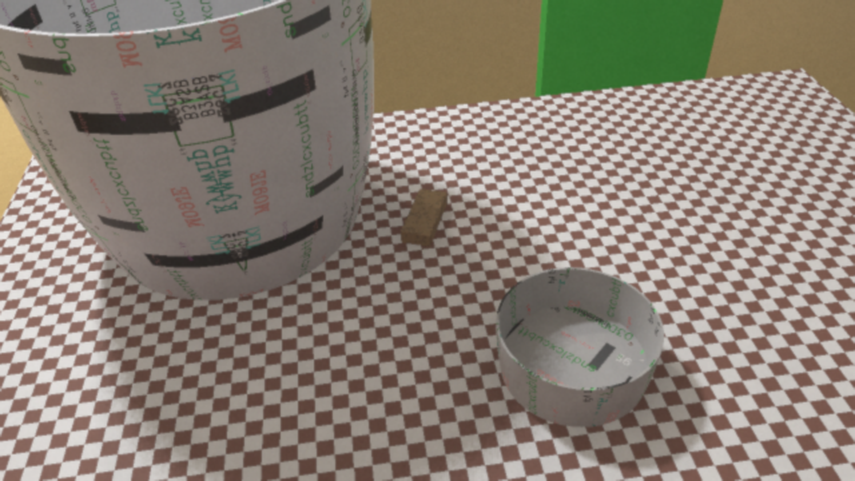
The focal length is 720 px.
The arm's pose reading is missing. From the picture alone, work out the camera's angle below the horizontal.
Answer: 41°
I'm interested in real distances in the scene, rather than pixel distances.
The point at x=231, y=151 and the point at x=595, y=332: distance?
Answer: 26.2 centimeters
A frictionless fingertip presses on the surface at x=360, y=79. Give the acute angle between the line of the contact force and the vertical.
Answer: 87°
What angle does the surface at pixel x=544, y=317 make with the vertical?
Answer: 88°
